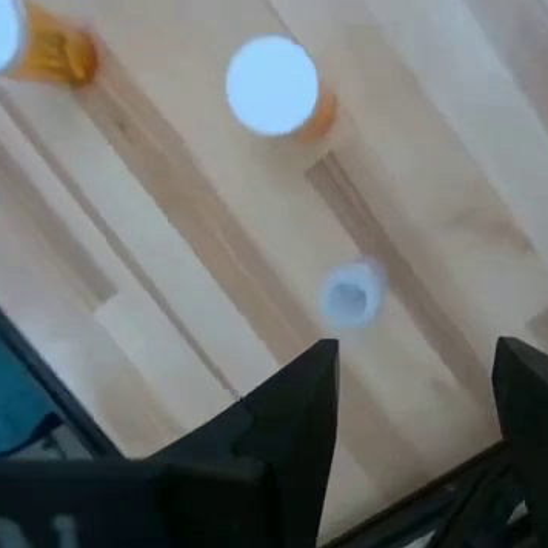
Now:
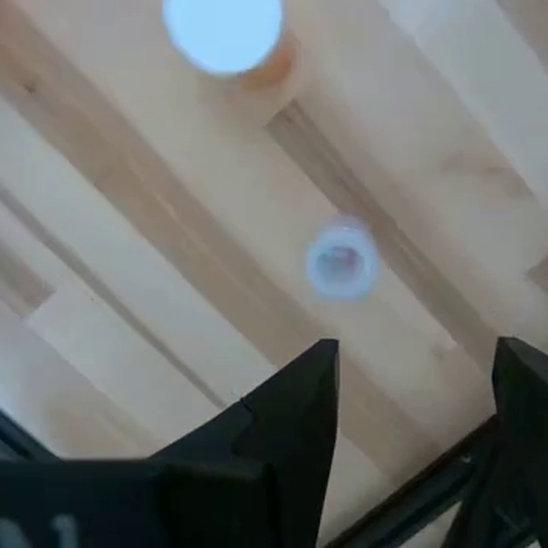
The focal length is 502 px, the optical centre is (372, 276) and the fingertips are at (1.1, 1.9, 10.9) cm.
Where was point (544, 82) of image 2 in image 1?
out of view
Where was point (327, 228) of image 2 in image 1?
[346, 263]
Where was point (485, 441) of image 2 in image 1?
[476, 467]
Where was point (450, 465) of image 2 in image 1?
[437, 491]
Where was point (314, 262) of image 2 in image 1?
[328, 293]
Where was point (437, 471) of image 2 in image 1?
[426, 495]
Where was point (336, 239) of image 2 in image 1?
[348, 274]
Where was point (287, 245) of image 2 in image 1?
[311, 275]
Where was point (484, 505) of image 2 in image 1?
[456, 532]
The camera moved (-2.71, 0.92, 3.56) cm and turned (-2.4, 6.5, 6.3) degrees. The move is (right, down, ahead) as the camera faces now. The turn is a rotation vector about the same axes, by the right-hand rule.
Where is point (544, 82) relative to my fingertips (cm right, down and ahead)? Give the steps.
Match in image 1: out of view, so can't triangulate
Depth ≈ 26.7 cm
Right of the camera = (x - centre x) * depth / focal length = (544 - 372) * 26.7 / 502 = 9.1 cm
Down from the camera = (y - centre y) * depth / focal length = (82 - 276) * 26.7 / 502 = -10.3 cm
From the fingertips = (right, down, depth) - fingertips = (9.1, -10.3, 26.7) - (1.1, 1.9, 10.9) = (8.0, -12.2, 15.8) cm
If I closed now, would that point be between the fingertips? no
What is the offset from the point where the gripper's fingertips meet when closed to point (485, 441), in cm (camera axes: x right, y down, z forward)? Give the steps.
Match in image 1: (476, 467)
Lens distortion: small
With the camera's turn undone = (476, 467) rotated by (2.4, -6.5, -6.3) degrees = (435, 431)
Parallax in x = 435 - 485 = -50 px
Pixels from centre = 435 - 372 = 63 px
Depth = (focal length * move right - pixels from centre * move ahead) / parallax = (502 * (-2.71) - 63 * 3.56) / (-50) = (-1360.42 - 224.28) / (-50) = -1584.7 / (-50) = 31.7 cm
Right of the camera = (x - centre x) * depth / focal length = (485 - 372) * 31.7 / 502 = 7.1 cm
Down from the camera = (y - centre y) * depth / focal length = (441 - 276) * 31.7 / 502 = 10.4 cm
From the fingertips = (right, down, depth) - fingertips = (7.1, 10.4, 31.7) - (1.1, 1.9, 10.9) = (6.0, 8.5, 20.8) cm
If I closed now, would that point be between the fingertips? no
